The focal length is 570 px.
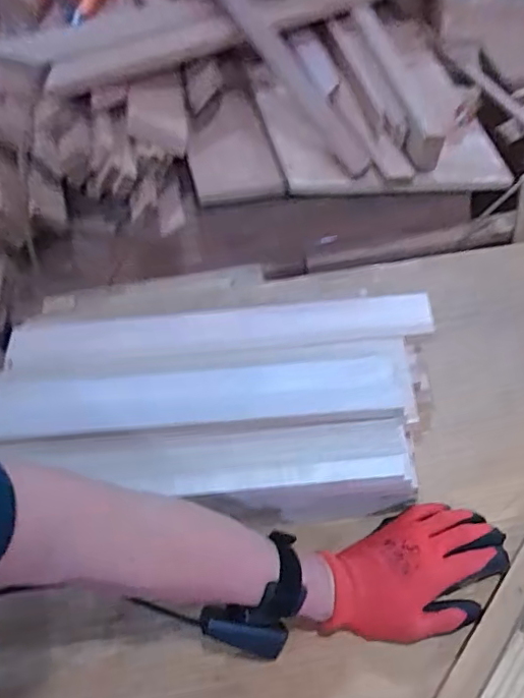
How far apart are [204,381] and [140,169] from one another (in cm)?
61.3

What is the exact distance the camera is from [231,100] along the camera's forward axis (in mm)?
1198

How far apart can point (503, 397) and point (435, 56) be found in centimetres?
103.2

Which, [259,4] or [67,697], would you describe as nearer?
[67,697]

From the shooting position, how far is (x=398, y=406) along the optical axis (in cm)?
50.2

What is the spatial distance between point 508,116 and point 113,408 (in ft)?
4.12

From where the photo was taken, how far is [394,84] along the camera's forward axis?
4.399 ft

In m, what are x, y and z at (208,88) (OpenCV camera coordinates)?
(-0.070, -0.417, 1.176)

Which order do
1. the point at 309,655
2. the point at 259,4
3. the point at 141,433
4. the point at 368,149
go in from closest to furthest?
the point at 309,655 < the point at 141,433 < the point at 368,149 < the point at 259,4

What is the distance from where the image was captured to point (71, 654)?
1.611ft

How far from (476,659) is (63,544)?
32.4 centimetres

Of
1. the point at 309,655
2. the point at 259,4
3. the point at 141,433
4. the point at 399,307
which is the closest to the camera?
the point at 309,655

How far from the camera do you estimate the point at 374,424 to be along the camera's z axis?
512 mm

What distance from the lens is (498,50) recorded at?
1.50 meters

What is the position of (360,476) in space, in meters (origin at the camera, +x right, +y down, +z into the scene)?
(0.084, 0.111, 0.474)

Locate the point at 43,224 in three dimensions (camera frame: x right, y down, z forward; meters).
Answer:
(-0.344, -0.177, 1.136)

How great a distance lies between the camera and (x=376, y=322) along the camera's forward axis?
24.74 inches

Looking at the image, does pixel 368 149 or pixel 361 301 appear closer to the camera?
pixel 361 301

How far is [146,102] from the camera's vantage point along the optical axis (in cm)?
108.5

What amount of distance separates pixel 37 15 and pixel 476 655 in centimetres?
123.8

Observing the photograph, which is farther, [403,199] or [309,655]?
[403,199]

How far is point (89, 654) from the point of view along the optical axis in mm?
488

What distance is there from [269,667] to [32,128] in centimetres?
88.5
